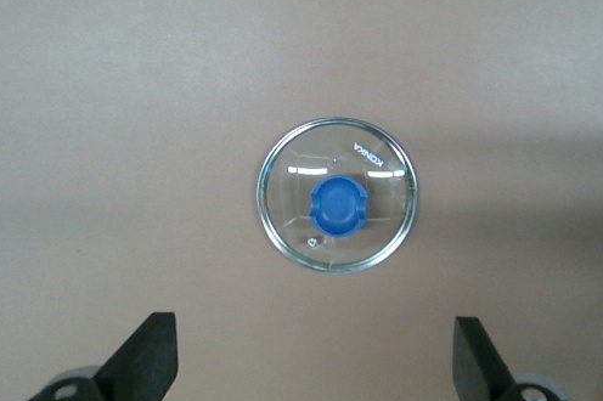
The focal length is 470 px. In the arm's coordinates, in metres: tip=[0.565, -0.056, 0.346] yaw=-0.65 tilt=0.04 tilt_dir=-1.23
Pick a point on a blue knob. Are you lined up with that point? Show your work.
Blue knob: pixel (337, 212)
Spot straight below the gripper: (325, 196)
Offset right in the picture ≈ 0.011 m
Offset up in the picture ≈ -0.015 m
Picture right, in the arm's axes = (cos(yaw), sin(yaw)) = (cos(-0.65), sin(-0.65)) = (0.796, -0.605)
Picture up, in the arm's axes = (-sin(yaw), cos(yaw)) = (0.605, 0.796)
Move = offset right * picture right + offset up * picture up = 0.011 * (0.796, -0.605) + (-0.015) * (0.605, 0.796) = (0.000, -0.019) m
Goal = tip + move = (0.565, -0.056) + (0.000, -0.019) = (0.565, -0.075) m
Distance to move = sqrt(0.000^2 + (-0.019)^2) = 0.019 m
Lined up (within 0.02 m)? 0.019 < 0.02, so yes
